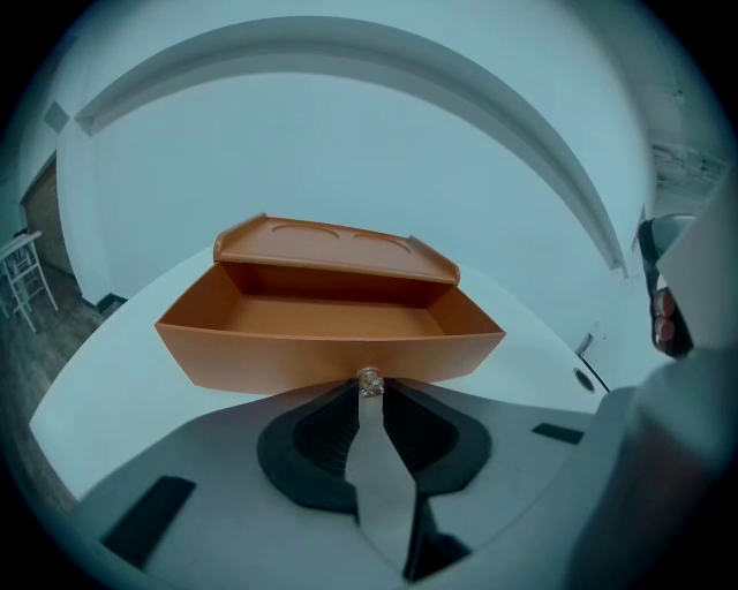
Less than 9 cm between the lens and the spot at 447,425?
yes
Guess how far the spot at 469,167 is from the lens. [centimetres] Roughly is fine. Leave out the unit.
46
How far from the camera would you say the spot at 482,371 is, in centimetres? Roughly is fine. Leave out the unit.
19
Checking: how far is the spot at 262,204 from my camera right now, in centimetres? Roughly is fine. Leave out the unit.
58
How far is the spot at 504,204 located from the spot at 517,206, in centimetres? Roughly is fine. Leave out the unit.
5
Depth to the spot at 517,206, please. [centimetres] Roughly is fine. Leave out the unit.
47
